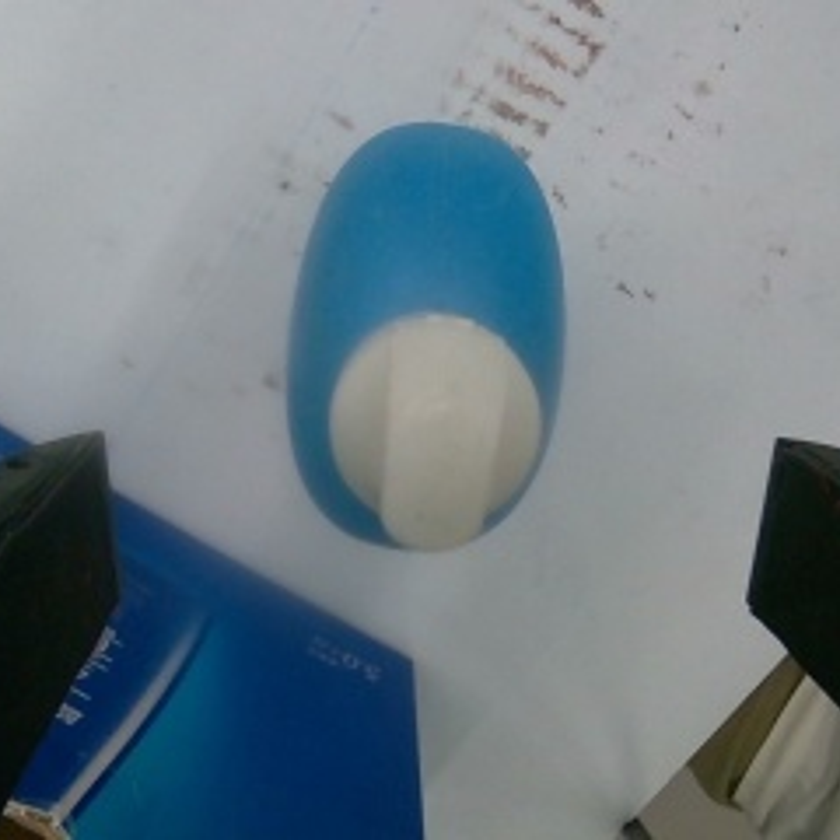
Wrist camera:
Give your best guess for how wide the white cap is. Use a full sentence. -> The width of the white cap is 32 millimeters.
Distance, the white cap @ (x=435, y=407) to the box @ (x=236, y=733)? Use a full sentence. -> A straight line from the white cap @ (x=435, y=407) to the box @ (x=236, y=733) would be 165 millimeters long.
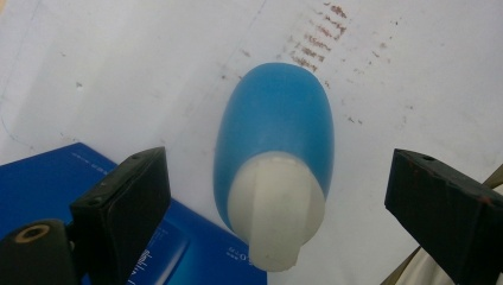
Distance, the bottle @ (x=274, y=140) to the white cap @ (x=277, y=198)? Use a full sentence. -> A straight line from the bottle @ (x=274, y=140) to the white cap @ (x=277, y=198) would be 23 millimeters long.
